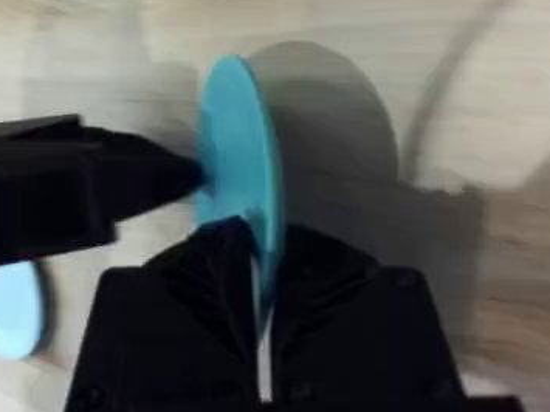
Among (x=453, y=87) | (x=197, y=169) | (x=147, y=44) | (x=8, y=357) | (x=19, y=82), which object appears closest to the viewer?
(x=453, y=87)

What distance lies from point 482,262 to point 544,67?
0.07m

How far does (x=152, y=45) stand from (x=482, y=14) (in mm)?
153

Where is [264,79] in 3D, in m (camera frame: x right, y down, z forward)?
(-0.005, -0.054, 0.239)

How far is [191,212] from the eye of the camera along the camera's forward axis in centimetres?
28.1

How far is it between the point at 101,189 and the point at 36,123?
0.07 m

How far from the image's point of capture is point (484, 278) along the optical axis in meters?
0.21

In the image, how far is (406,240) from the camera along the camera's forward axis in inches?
8.70

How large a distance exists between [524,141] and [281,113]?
0.314 ft

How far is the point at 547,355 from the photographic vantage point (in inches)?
7.95

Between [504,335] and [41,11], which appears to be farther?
[41,11]

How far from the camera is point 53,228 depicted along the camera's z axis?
0.20 metres

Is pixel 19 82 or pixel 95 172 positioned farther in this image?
pixel 19 82

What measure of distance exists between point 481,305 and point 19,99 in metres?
0.28

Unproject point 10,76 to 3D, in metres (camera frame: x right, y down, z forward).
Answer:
(-0.162, -0.079, 0.340)

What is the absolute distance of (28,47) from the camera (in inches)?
12.73

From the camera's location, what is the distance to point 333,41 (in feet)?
0.71

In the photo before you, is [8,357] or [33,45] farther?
[8,357]

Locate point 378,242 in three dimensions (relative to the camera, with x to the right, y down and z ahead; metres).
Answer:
(0.041, 0.014, 0.228)

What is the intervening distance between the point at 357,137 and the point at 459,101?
4.1 cm

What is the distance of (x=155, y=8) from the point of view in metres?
0.26

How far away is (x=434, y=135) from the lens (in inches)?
8.07

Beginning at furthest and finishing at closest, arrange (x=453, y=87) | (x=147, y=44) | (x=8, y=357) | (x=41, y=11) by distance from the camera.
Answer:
(x=8, y=357) > (x=41, y=11) > (x=147, y=44) > (x=453, y=87)
